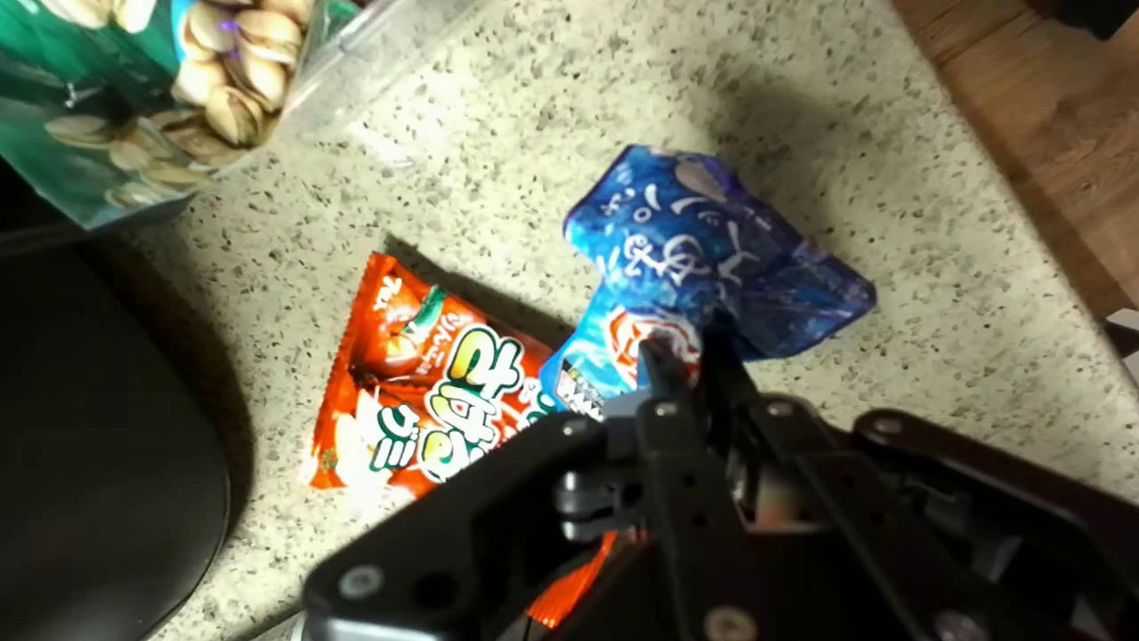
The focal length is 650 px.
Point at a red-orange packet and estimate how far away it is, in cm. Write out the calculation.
Location: (413, 356)
Endpoints: (407, 492), (470, 305)
Apparent span = sqrt((470 - 407)^2 + (492 - 305)^2) = 197 px
True span: about 8.5 cm
Depth = focal length * true span / apparent span = 650 * 8.5 / 197 = 28.0 cm
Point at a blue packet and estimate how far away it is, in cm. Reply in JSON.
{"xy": [664, 240], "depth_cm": 16.3}
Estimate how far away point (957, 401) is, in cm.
26.7
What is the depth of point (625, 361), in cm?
16.7
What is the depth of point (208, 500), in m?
0.29
